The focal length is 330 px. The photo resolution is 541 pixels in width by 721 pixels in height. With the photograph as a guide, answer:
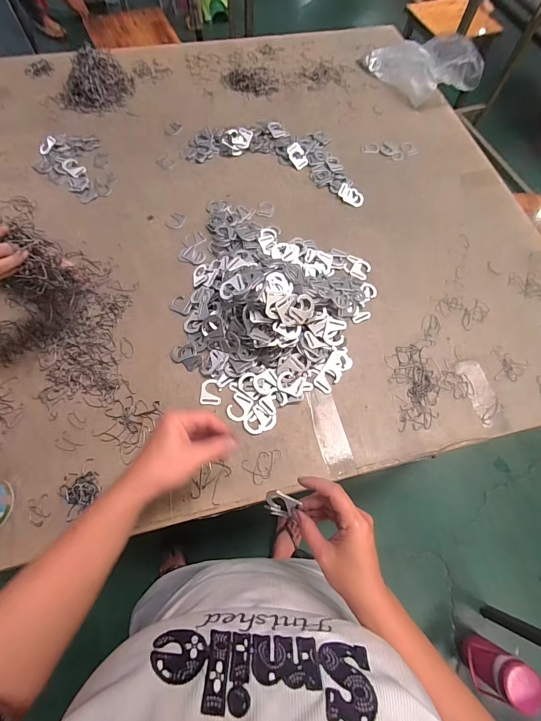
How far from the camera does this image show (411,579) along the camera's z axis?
1155 millimetres

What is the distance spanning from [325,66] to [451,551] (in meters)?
1.62

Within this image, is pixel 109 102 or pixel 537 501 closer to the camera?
pixel 109 102

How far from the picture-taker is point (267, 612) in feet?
0.93

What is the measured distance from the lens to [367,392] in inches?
22.11

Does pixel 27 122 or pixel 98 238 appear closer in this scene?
pixel 98 238

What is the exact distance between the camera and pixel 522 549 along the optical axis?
1.19 m

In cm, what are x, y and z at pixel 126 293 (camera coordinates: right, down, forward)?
(-26.9, -12.6, 61.9)

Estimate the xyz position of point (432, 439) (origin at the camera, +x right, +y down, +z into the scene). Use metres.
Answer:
(0.261, 0.128, 0.531)

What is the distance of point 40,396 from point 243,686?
1.660 feet

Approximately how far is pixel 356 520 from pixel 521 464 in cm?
131.8

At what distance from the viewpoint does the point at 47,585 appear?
27.6 cm

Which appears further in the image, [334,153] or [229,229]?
[334,153]

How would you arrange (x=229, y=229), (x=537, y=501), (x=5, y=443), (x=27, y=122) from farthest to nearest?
(x=537, y=501)
(x=27, y=122)
(x=229, y=229)
(x=5, y=443)

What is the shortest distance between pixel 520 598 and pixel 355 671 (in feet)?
4.35

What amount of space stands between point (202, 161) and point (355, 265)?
43.5cm

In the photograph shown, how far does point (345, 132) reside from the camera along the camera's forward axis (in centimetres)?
82.2

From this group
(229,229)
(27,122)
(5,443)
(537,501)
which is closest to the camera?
(5,443)

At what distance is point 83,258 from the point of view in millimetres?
640

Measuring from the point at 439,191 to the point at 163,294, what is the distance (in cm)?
65.2

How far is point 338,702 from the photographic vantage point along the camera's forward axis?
21.5cm

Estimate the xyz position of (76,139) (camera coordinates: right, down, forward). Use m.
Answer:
(-0.446, -0.508, 0.758)

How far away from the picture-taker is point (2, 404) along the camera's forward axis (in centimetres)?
53.2
